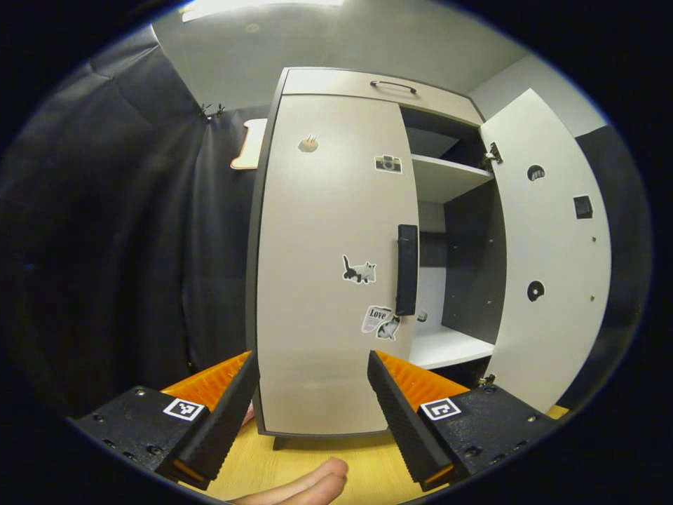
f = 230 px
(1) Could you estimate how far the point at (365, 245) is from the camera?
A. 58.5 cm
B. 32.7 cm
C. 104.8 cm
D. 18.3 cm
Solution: B
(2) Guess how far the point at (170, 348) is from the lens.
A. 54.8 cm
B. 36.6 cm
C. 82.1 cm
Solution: A
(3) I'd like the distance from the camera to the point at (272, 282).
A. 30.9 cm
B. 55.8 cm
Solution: A
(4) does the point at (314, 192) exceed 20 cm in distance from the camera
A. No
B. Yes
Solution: B
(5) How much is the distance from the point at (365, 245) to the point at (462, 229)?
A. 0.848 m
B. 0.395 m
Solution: B
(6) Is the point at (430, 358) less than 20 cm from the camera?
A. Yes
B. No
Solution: B
